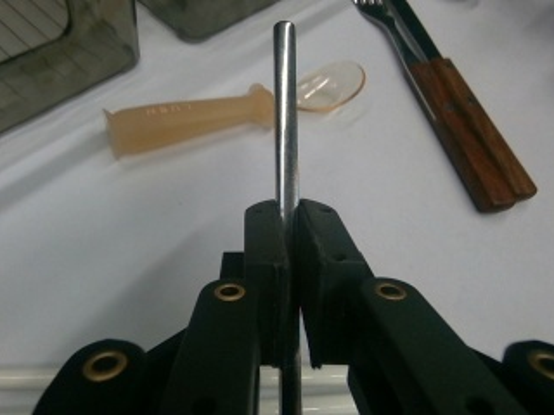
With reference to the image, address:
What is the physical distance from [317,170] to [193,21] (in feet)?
0.340

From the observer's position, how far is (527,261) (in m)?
0.189

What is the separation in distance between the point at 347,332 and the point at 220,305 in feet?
0.091

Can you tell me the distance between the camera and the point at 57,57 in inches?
5.73

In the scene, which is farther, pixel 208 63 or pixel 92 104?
pixel 208 63

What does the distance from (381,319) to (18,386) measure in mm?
119

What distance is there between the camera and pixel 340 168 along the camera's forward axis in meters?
0.189

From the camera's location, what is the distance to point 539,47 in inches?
11.42

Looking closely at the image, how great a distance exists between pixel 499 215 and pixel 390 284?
15.6 cm

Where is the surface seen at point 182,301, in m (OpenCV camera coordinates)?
(-0.036, 0.036, 0.140)

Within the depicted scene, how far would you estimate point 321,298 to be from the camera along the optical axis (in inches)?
3.03

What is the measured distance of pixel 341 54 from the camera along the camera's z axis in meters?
0.233

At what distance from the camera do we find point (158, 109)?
6.17 inches

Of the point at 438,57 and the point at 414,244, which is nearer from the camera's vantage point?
the point at 414,244

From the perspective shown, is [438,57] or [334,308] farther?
[438,57]

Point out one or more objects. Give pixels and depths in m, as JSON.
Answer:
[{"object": "translucent plastic spoon", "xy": [232, 108], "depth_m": 0.176}, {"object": "metal chopstick", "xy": [284, 113], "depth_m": 0.109}]

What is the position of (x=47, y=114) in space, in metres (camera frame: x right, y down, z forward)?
(-0.104, -0.042, 0.163)

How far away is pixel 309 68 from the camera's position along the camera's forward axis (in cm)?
22.0
